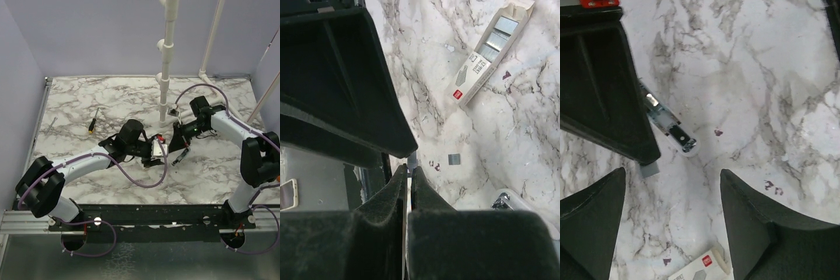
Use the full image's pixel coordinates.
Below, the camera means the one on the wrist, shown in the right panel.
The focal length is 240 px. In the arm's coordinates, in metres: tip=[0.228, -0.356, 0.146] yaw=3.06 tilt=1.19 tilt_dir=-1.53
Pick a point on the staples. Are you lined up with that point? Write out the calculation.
Staples: at (650, 171)
Spot straight below the gripper: (709, 194)
Error right in the image: about -0.015 m
Error up in the image: about 0.003 m
Image right, in the arm's axes = (cos(yaw), sin(yaw)) = (cos(3.06), sin(3.06)) = (-0.997, 0.082)
Image up, in the arm's axes = (-sin(yaw), cos(yaw)) = (-0.082, -0.997)
Move = error right * image right + error up * image up = -0.015 * (-0.997, 0.082) + 0.003 * (-0.082, -0.997) = (0.015, -0.004) m
Target = tip + move = (0.228, -0.356) + (0.015, -0.004) = (0.243, -0.360) m
Distance to move = sqrt(0.015^2 + (-0.004)^2) = 0.016 m
Lined up (within 0.02 m)? 0.016 < 0.02, so yes
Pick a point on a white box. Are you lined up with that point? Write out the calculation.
White box: at (696, 277)
Spot straight below the gripper: (709, 194)
Error right in the image: about -0.011 m
Error up in the image: about -0.080 m
Image right, in the arm's axes = (cos(yaw), sin(yaw)) = (cos(3.06), sin(3.06)) = (-0.997, 0.082)
Image up, in the arm's axes = (-sin(yaw), cos(yaw)) = (-0.082, -0.997)
Move = error right * image right + error up * image up = -0.011 * (-0.997, 0.082) + (-0.080) * (-0.082, -0.997) = (0.018, 0.079) m
Target = tip + move = (0.228, -0.356) + (0.018, 0.079) = (0.246, -0.277) m
Distance to move = sqrt(0.018^2 + 0.079^2) = 0.081 m
Lined up (within 0.02 m)? 0.081 >= 0.02, so no
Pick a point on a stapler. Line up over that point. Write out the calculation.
Stapler: at (672, 129)
Spot straight below the gripper: (709, 194)
Error right in the image: about -0.036 m
Error up in the image: about 0.071 m
Image right, in the arm's axes = (cos(yaw), sin(yaw)) = (cos(3.06), sin(3.06)) = (-0.997, 0.082)
Image up, in the arm's axes = (-sin(yaw), cos(yaw)) = (-0.082, -0.997)
Move = error right * image right + error up * image up = -0.036 * (-0.997, 0.082) + 0.071 * (-0.082, -0.997) = (0.030, -0.074) m
Target = tip + move = (0.228, -0.356) + (0.030, -0.074) = (0.258, -0.430) m
Distance to move = sqrt(0.030^2 + (-0.074)^2) = 0.080 m
Lined up before the move (within 0.02 m)? 0.080 >= 0.02, so no
